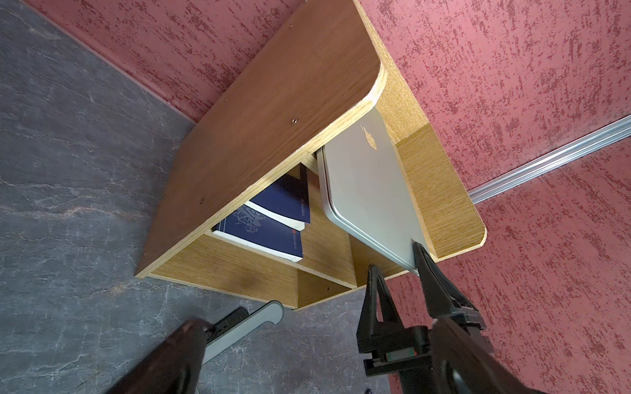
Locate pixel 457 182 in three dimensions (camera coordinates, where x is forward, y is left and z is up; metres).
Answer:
(0.422, -0.241, 0.024)

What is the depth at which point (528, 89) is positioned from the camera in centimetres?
56.1

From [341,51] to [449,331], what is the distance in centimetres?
21.2

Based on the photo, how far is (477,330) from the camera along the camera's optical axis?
21.7 cm

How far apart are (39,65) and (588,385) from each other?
114.7 cm

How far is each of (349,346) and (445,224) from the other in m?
0.42

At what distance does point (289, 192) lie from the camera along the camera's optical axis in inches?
15.05

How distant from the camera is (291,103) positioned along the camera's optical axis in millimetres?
245

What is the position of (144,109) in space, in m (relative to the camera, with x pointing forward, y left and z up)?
(0.478, 0.329, 0.158)

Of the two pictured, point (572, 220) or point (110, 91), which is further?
point (572, 220)

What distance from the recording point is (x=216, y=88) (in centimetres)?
53.6

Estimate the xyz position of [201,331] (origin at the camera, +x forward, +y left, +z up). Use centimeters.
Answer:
(9.7, 4.4, -4.8)

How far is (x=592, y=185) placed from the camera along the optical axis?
0.65 m

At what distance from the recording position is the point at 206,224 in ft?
0.89

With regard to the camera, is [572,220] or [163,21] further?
[572,220]

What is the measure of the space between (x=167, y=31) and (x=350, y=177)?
45.8cm

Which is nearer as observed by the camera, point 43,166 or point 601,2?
point 43,166

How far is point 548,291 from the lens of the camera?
0.63 metres

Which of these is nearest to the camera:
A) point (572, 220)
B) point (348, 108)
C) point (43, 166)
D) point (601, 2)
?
point (348, 108)

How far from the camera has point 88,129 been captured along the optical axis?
38.8cm

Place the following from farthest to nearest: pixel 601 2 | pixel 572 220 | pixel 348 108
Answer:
pixel 572 220, pixel 601 2, pixel 348 108

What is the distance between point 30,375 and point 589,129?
3.770ft

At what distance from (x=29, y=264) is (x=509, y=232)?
100.3cm
